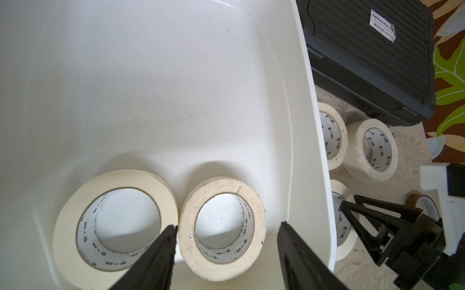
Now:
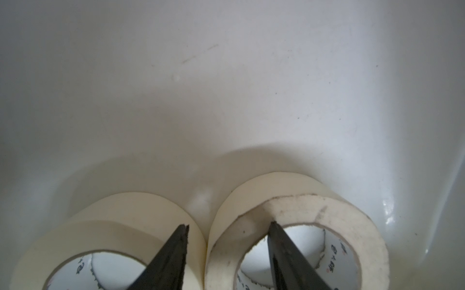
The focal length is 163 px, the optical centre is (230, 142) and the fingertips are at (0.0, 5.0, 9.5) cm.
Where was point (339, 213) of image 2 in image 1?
[246, 190]
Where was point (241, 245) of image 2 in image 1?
[202, 199]
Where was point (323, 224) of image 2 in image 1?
[239, 194]
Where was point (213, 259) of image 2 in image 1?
[188, 205]
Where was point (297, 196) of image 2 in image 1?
[230, 179]
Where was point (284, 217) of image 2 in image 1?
[224, 188]
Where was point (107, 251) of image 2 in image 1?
[131, 188]
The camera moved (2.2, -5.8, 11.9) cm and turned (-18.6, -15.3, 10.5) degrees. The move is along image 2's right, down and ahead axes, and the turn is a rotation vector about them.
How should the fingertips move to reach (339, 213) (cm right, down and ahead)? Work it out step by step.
Same point in image 1: (246, 190)
Lens distortion: small
Corrected for the turn = (246, 190) rotated by (18.6, 15.3, -10.5) degrees = (295, 129)
Shift in y = 129 - 213 = -84 px
Pixels from centre = 129 - 142 = -13 px
Depth = (focal length · move down - pixels from centre · move ahead) / shift = (163 · (-5.8) - (-13) · 11.9) / (-84) = (-945.4 - (-154.7)) / (-84) = -790.7 / (-84) = 9.4 cm
Right of the camera ≈ 6.3 cm
Down from the camera ≈ 3.8 cm
From the fingertips = (right, down, depth) - fingertips = (6.3, 3.8, 9.4) - (0.0, 5.0, 9.5) = (6.3, -1.2, -0.1) cm
If I closed now, would that point be between the fingertips? no
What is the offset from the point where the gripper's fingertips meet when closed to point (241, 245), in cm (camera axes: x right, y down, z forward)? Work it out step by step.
Same point in image 1: (202, 199)
Lens distortion: small
Corrected for the turn = (202, 199) rotated by (18.6, 15.3, -10.5) degrees = (252, 144)
Shift in y = 144 - 245 = -101 px
Pixels from centre = 144 - 142 = 2 px
Depth = (focal length · move down - pixels from centre · move ahead) / shift = (163 · (-5.8) - 2 · 11.9) / (-101) = (-945.4 - 23.8) / (-101) = -969.2 / (-101) = 9.6 cm
Right of the camera ≈ 0.6 cm
Down from the camera ≈ 5.7 cm
From the fingertips = (right, down, depth) - fingertips = (0.6, 5.7, 9.6) - (0.0, 5.0, 9.5) = (0.6, 0.7, 0.1) cm
If I closed now, would that point be between the fingertips? yes
